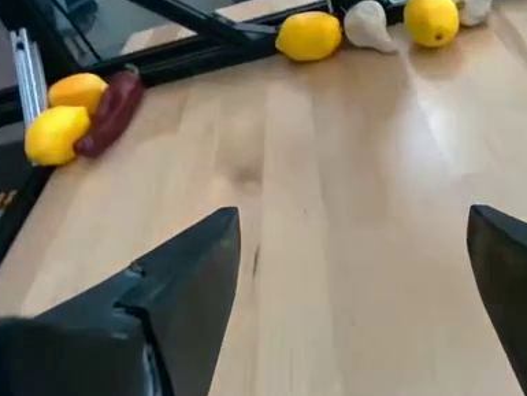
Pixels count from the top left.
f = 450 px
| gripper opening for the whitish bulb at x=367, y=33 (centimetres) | 4.2 |
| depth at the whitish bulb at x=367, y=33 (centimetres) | 45.6 |
